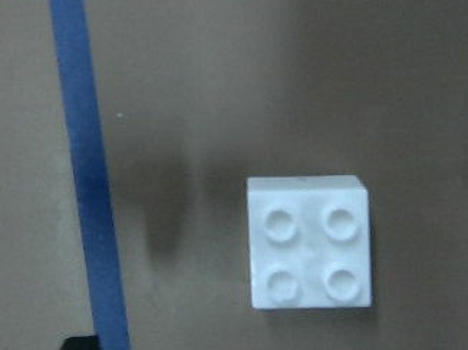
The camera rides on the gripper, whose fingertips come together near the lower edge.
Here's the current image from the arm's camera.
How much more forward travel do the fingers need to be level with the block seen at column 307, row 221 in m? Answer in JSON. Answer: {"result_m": 0.020}
